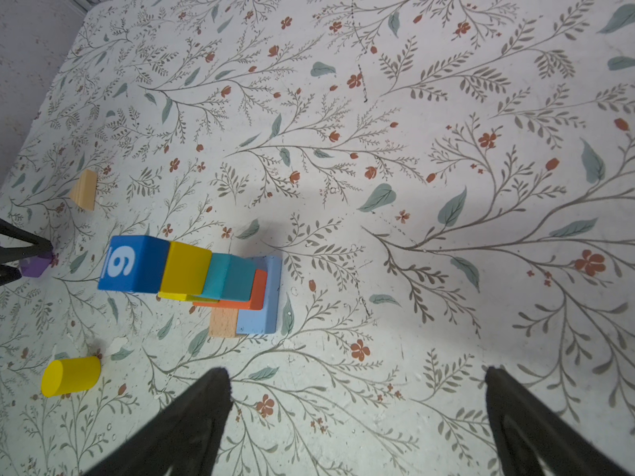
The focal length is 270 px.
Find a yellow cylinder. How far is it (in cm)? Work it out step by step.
Pixel: (73, 375)
Opposite edges: (67, 359), (73, 392)
Span in pixels = sqrt((73 - 67)^2 + (392 - 359)^2) = 34 px
Physical span ≈ 3.0 cm
Distance from the camera = focal length * physical span / span in pixels = 270 * 3.0 / 34 = 23.8 cm
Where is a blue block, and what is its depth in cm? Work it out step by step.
Pixel: (136, 254)
Opposite edges: (106, 258), (163, 272)
Span in pixels = sqrt((163 - 106)^2 + (272 - 258)^2) = 59 px
Physical span ≈ 3.2 cm
Distance from the camera = focal length * physical span / span in pixels = 270 * 3.2 / 59 = 14.6 cm
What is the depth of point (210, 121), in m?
0.325
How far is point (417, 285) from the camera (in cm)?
20.0
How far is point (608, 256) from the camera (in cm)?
16.8
